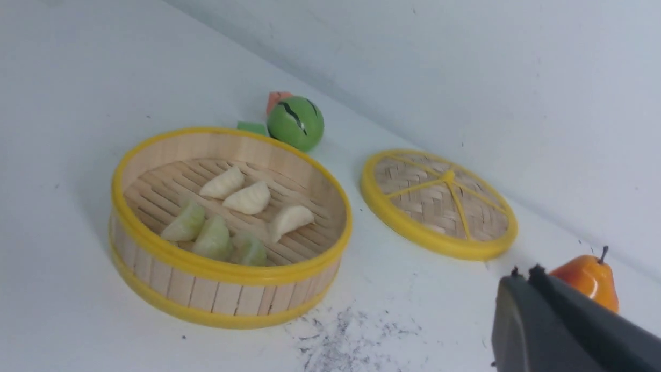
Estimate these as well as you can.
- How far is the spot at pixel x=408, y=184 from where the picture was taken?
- About 65.0 centimeters
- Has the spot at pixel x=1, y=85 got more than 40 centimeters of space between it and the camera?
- Yes
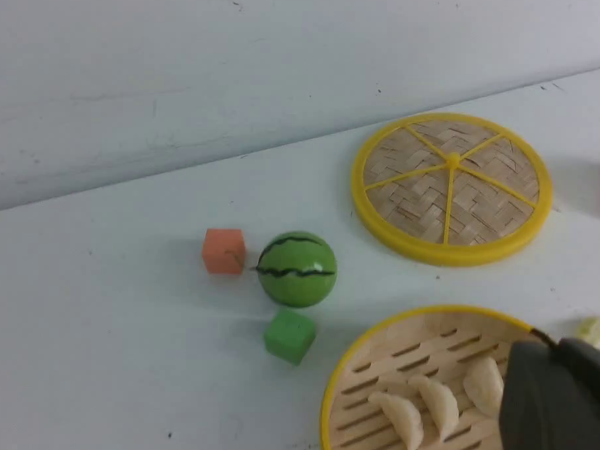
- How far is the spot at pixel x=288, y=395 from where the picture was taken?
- About 53.8 centimeters
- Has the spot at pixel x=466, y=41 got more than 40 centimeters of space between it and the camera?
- Yes
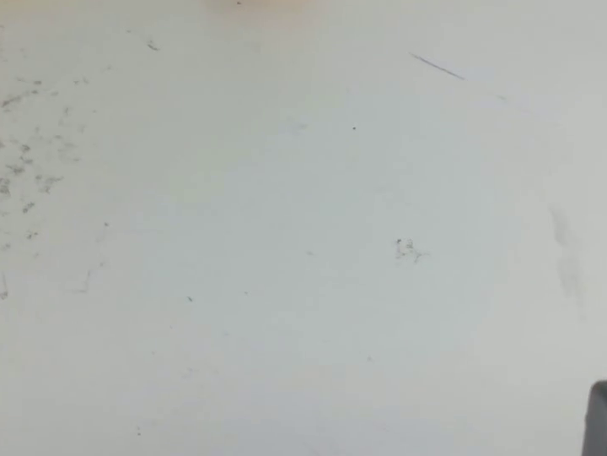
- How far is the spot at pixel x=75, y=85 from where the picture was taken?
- About 41.5 centimeters
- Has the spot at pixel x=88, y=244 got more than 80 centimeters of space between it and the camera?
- No
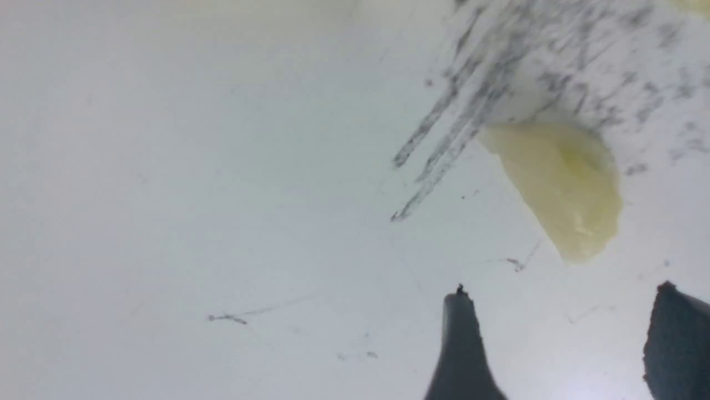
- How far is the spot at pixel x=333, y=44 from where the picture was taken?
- About 17.8 centimeters
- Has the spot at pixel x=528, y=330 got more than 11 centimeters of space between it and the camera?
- Yes
